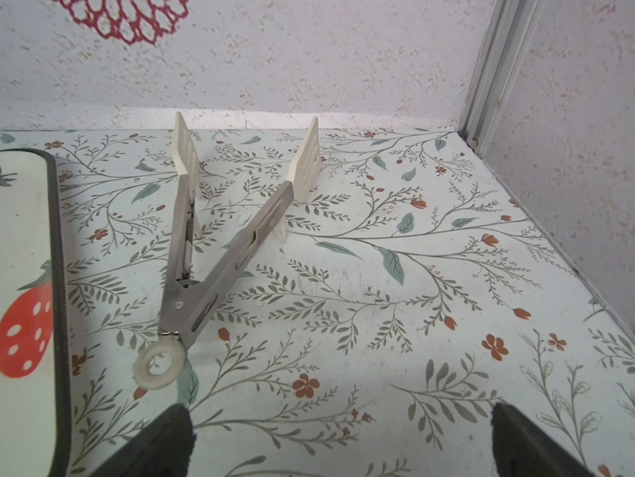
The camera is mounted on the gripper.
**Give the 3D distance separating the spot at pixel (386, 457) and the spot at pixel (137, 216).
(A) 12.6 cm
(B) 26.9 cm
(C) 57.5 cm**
(B) 26.9 cm

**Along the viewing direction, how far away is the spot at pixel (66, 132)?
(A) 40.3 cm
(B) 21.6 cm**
(A) 40.3 cm

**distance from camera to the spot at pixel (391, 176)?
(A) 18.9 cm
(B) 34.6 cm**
(B) 34.6 cm

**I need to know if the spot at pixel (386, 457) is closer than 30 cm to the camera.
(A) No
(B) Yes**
(B) Yes

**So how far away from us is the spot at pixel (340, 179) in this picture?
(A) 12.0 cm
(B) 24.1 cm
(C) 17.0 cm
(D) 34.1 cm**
(D) 34.1 cm

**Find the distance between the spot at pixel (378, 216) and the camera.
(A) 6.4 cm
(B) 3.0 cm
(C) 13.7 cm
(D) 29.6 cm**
(D) 29.6 cm

